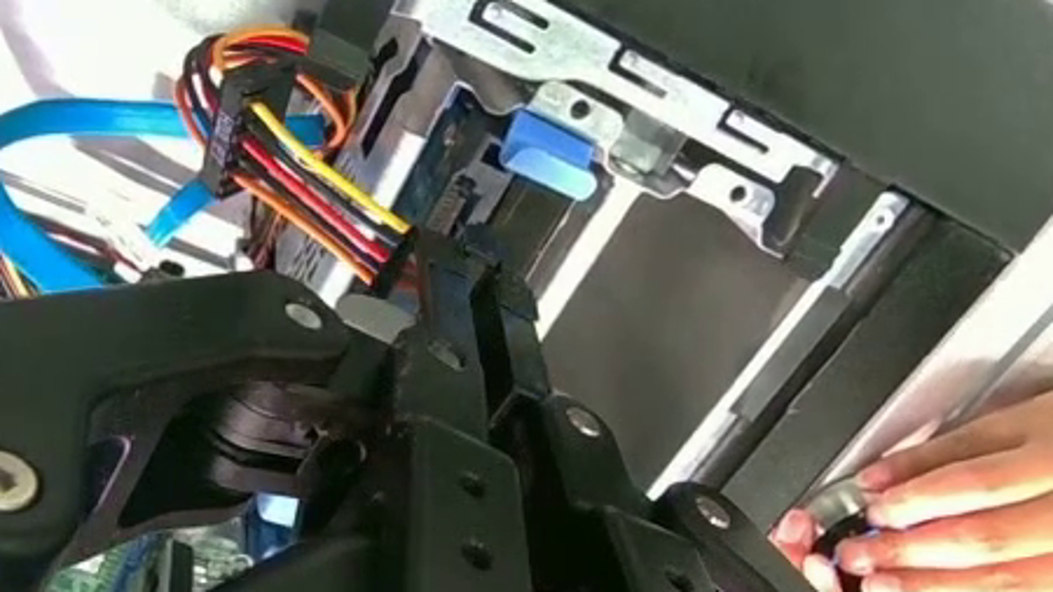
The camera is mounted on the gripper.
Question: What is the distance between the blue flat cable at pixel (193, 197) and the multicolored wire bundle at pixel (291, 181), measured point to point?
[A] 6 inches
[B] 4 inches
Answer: [B] 4 inches

